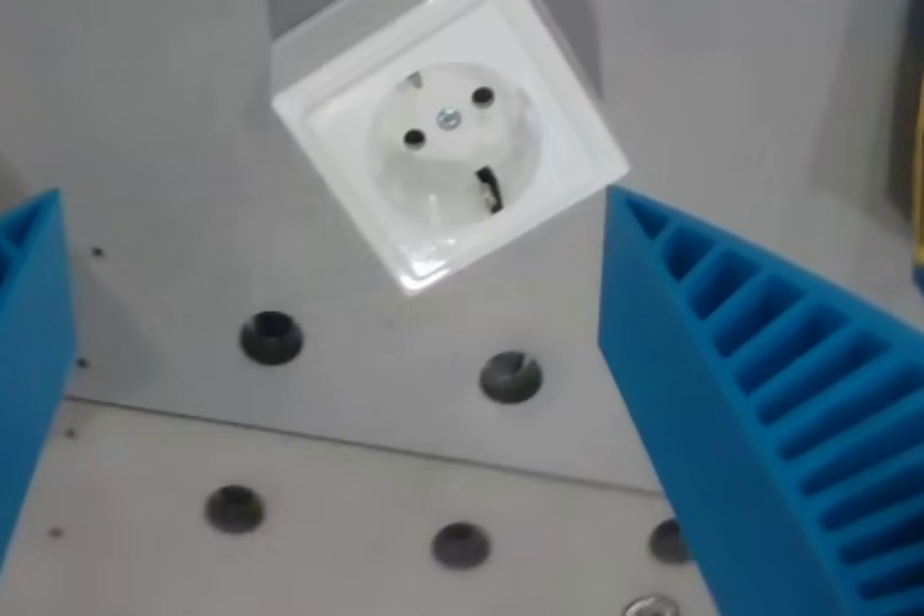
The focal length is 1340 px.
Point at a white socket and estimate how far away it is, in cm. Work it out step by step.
Pixel: (435, 98)
Opposite edges: (322, 179), (559, 37)
Size in pixels = sqrt((559 - 322)^2 + (179 - 37)^2) = 276 px
True size: about 6.3 cm
Distance from the camera = focal length * true size / size in pixels = 1340 * 6.3 / 276 = 30.6 cm
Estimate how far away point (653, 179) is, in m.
0.362
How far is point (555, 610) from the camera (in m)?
0.424
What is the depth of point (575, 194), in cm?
31.3
